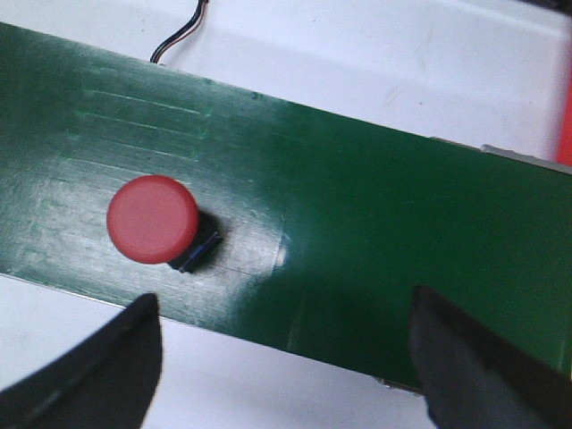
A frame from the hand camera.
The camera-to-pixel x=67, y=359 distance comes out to 3.2in.
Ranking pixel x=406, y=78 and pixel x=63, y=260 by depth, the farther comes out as pixel x=406, y=78.
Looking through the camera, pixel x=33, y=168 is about 10.2in away.
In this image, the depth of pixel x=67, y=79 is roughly 10.6in.
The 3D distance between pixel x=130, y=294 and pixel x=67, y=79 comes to 5.3in.
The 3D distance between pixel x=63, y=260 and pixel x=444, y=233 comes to 8.7in.
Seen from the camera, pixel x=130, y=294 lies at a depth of 9.8in.
